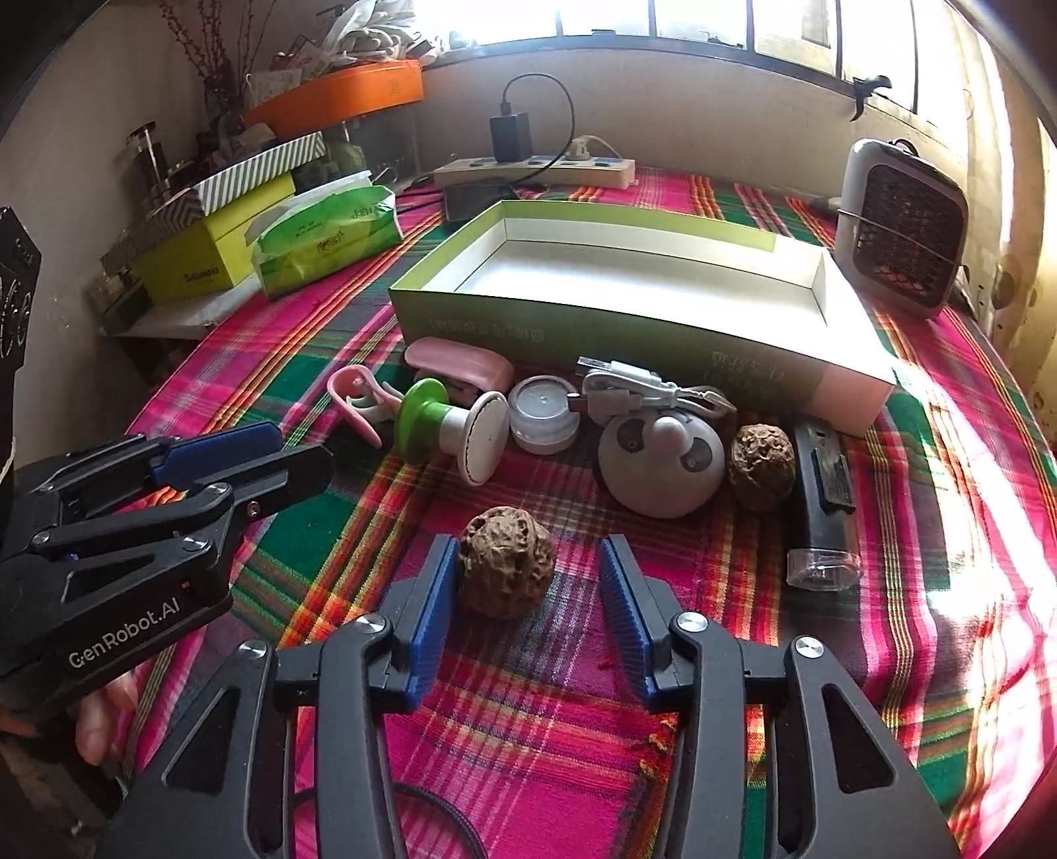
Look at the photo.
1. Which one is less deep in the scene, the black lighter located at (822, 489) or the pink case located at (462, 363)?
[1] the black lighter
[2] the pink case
1
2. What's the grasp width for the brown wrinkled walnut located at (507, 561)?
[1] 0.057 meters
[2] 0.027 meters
2
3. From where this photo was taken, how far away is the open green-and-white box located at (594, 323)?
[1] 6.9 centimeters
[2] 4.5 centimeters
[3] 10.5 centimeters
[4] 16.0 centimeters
4
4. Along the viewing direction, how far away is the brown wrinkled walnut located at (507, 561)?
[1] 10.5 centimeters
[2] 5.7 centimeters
1
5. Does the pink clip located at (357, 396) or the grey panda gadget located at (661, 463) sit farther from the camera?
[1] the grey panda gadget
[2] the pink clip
2
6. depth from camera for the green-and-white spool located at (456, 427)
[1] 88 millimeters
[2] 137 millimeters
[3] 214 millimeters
2
